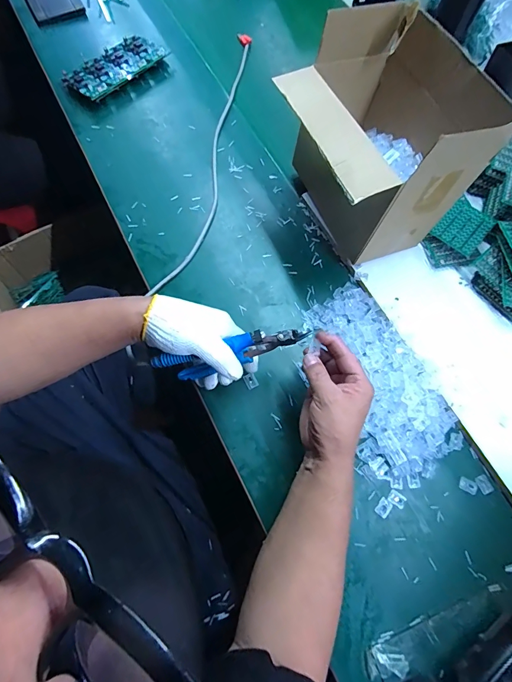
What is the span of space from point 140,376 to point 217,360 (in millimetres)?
282

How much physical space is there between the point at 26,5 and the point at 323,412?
1.031 m

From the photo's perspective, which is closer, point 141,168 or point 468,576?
point 468,576

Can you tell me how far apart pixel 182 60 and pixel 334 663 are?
1009mm

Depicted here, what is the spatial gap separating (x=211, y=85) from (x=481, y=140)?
0.549 metres

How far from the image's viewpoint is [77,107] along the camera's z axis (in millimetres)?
657

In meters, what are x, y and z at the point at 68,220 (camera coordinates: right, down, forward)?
(-0.510, -0.328, 0.989)

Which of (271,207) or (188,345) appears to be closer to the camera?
(188,345)

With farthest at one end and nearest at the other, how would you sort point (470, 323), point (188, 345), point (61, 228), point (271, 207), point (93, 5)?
point (61, 228) > point (93, 5) > point (271, 207) > point (470, 323) > point (188, 345)

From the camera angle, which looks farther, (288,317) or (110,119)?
(110,119)

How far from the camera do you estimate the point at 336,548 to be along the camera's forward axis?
1.277 feet

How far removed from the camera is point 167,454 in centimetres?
60.7

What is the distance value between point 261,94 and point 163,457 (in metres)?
0.741

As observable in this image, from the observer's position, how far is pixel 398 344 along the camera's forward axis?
1.727 feet

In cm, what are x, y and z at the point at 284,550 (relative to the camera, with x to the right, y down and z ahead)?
(3.1, 22.4, 40.3)

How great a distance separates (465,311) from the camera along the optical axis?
0.571m

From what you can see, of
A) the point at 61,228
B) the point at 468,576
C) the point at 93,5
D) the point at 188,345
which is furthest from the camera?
the point at 61,228

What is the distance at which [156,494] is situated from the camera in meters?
0.555

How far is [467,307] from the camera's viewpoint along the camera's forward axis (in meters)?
0.573

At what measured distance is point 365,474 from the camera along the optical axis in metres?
0.485

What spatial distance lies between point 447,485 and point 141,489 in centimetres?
42.2

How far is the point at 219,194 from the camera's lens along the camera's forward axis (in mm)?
625

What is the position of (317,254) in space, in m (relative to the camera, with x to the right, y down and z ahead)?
(0.100, -0.142, 0.598)
